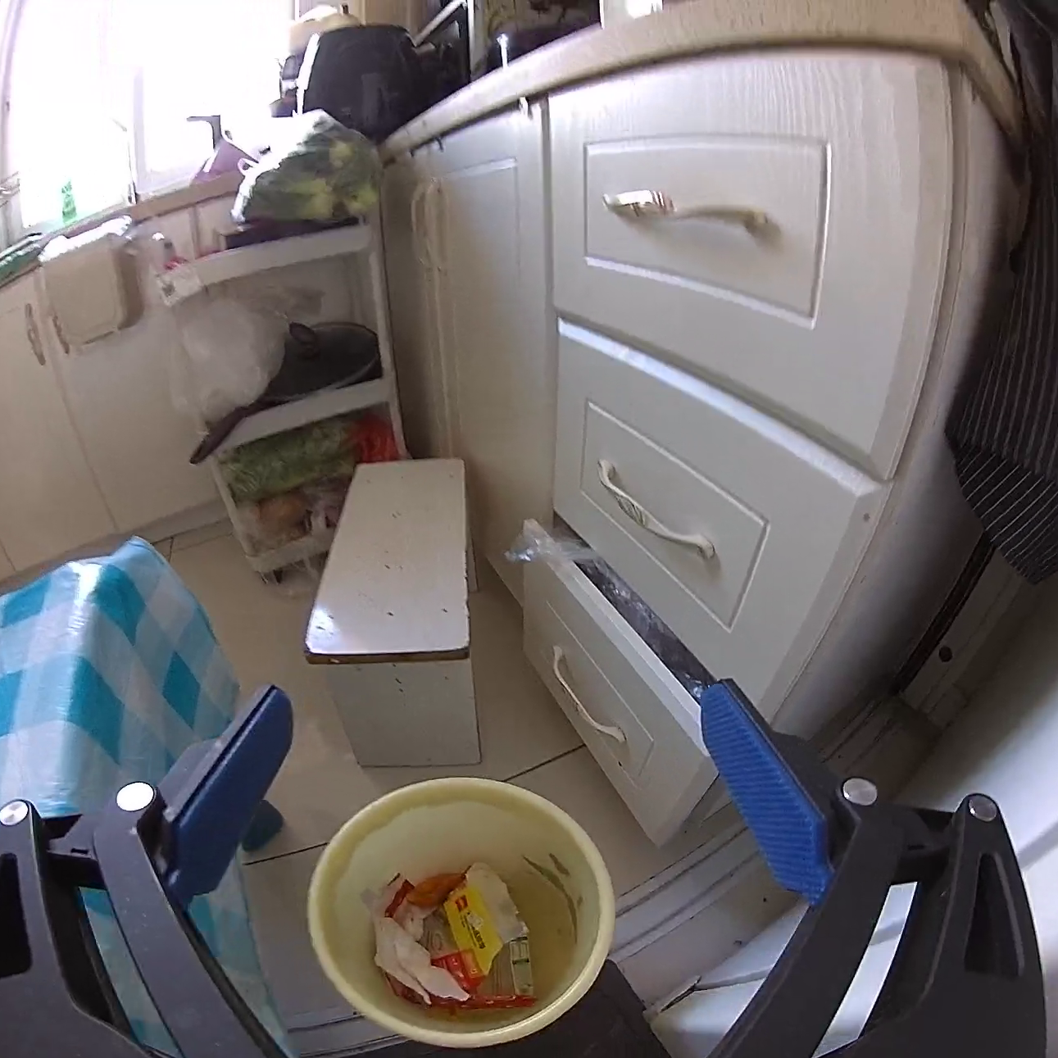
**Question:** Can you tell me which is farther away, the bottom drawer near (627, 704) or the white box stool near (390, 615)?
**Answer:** The farther one is the white box stool.

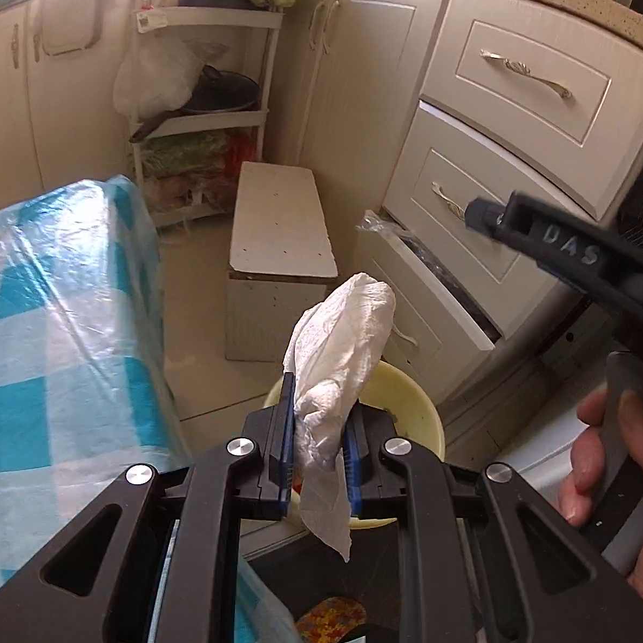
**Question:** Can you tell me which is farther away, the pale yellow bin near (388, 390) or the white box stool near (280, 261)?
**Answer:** The farther one is the white box stool.

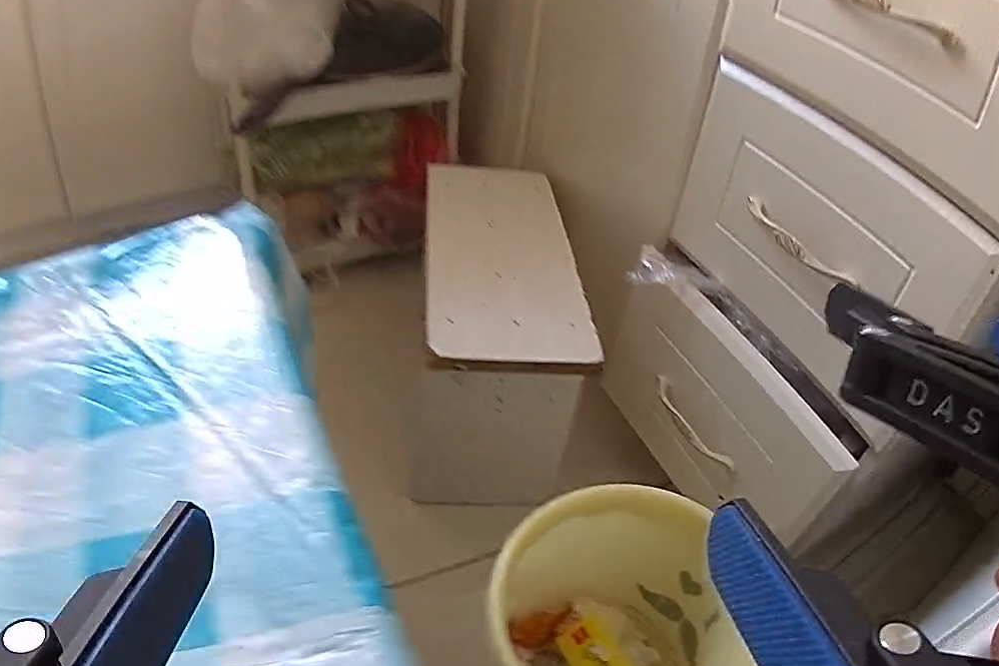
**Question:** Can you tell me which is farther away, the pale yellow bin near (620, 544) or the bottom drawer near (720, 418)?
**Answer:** The farther one is the bottom drawer.

